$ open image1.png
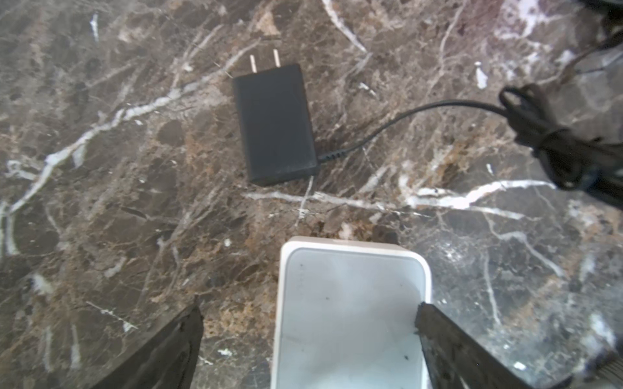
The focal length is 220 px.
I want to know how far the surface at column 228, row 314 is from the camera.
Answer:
The camera sees the surface at column 228, row 314 at a depth of 12 cm.
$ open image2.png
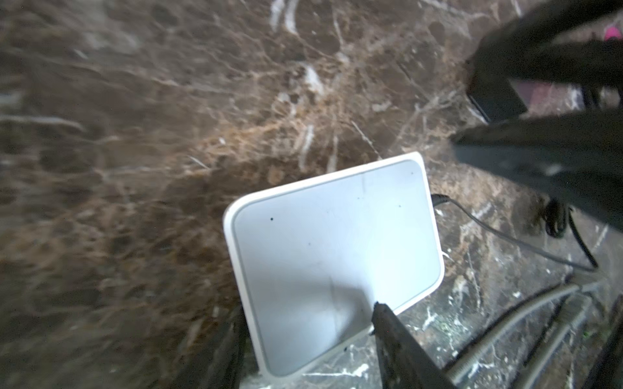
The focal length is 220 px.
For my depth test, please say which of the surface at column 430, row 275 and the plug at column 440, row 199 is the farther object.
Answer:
When the surface at column 430, row 275 and the plug at column 440, row 199 are compared by camera distance, the farther is the plug at column 440, row 199.
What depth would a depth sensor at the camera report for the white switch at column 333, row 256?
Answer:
In camera coordinates, the white switch at column 333, row 256 has a depth of 9 cm.
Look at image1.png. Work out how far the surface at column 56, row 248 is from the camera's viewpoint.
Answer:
The z-distance from the camera to the surface at column 56, row 248 is 13 cm.
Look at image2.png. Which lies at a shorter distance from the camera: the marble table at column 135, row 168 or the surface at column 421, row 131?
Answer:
Of the surface at column 421, row 131 and the marble table at column 135, row 168, the one nearer the lens is the marble table at column 135, row 168.
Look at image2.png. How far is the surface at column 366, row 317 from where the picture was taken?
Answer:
The surface at column 366, row 317 has a depth from the camera of 10 cm.
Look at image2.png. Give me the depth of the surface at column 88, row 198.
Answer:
The camera depth at the surface at column 88, row 198 is 8 cm.
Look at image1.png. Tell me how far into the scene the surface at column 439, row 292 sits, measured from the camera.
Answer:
The camera is separated from the surface at column 439, row 292 by 12 cm.
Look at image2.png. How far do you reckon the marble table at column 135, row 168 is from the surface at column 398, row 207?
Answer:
The straight-line distance between the marble table at column 135, row 168 and the surface at column 398, row 207 is 12 cm.
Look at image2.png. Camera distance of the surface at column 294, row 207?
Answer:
The distance from the camera to the surface at column 294, row 207 comes out to 9 cm.
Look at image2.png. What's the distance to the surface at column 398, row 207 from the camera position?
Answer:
The distance from the camera to the surface at column 398, row 207 comes out to 11 cm.
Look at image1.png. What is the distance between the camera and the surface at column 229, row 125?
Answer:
The depth of the surface at column 229, row 125 is 13 cm.
